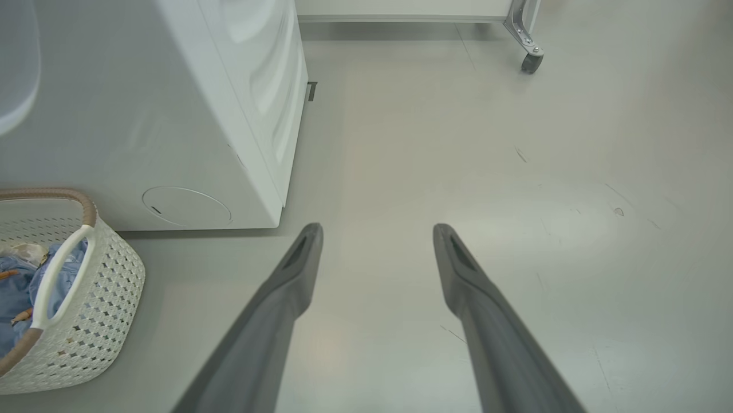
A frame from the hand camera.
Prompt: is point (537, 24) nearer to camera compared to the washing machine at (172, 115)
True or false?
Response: False

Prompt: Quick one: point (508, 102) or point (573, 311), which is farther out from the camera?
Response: Point (508, 102)

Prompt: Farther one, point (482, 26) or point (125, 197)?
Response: Point (482, 26)

